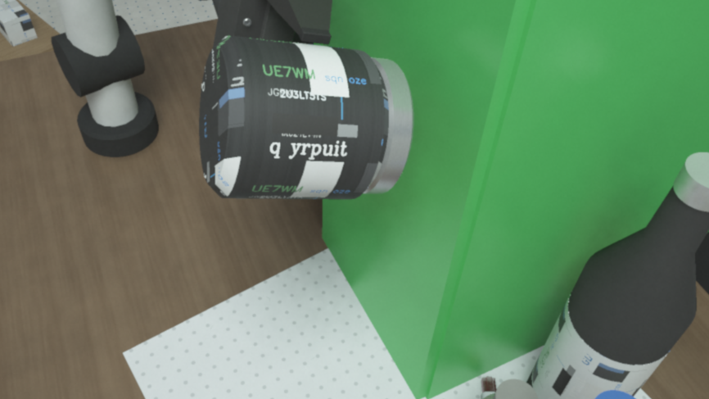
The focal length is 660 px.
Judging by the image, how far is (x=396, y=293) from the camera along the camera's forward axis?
1.807 ft

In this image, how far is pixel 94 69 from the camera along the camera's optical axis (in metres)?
0.689

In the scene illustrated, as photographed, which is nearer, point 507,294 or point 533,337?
point 507,294

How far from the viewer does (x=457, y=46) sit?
348mm

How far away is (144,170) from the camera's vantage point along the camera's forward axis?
765 mm

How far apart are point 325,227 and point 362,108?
1.179 feet

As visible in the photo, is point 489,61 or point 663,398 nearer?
point 489,61

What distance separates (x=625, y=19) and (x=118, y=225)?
1.814 ft

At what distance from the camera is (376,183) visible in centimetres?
36.4

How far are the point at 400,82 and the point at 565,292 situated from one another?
0.293 meters

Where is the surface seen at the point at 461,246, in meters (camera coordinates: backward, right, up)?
(-0.427, 0.069, -0.030)

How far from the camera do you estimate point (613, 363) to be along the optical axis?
1.501ft

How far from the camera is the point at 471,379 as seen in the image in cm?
60.6

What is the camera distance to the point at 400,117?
0.347m

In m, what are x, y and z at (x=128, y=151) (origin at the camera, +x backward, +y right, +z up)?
(-0.770, -0.261, 0.056)

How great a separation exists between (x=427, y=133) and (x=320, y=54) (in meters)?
0.098

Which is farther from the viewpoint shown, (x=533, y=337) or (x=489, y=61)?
(x=533, y=337)
